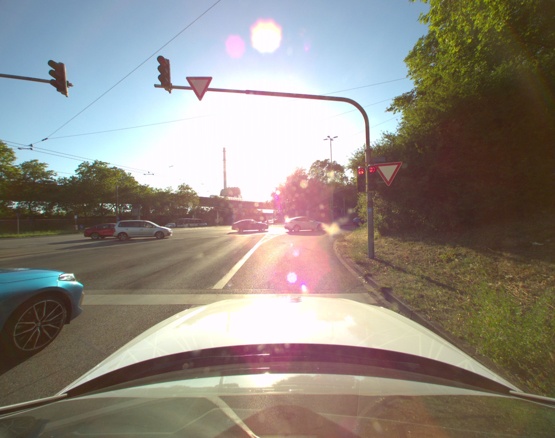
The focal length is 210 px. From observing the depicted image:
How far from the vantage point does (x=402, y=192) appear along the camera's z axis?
8457 mm

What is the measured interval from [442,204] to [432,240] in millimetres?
1650

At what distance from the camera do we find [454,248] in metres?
5.91

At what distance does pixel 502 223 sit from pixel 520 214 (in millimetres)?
685

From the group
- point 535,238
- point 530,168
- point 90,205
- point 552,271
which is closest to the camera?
point 552,271

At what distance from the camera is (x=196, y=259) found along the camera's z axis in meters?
8.08

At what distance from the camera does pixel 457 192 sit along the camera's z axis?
282 inches

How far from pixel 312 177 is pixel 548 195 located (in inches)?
2732

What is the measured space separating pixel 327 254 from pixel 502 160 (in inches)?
251

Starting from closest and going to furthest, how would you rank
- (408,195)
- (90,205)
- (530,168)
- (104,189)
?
1. (530,168)
2. (408,195)
3. (90,205)
4. (104,189)

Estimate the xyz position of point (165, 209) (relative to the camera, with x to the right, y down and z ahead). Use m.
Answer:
(-38.82, -2.74, 69.69)

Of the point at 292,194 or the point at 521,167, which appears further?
the point at 292,194

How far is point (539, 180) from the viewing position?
5715 millimetres

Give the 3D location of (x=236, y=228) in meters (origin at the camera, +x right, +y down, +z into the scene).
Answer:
(-5.29, 1.26, 24.35)

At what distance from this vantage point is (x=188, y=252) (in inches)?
389

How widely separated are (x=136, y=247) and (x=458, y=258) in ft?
47.9

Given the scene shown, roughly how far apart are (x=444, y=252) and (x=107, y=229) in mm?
25157

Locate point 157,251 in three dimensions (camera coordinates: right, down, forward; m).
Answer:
(-6.12, 1.66, 10.25)

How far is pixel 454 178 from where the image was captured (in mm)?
7197

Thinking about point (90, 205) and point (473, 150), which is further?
point (90, 205)

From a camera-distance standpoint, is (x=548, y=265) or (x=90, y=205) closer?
(x=548, y=265)

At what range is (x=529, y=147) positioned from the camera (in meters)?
6.04

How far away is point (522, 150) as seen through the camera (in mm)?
6237
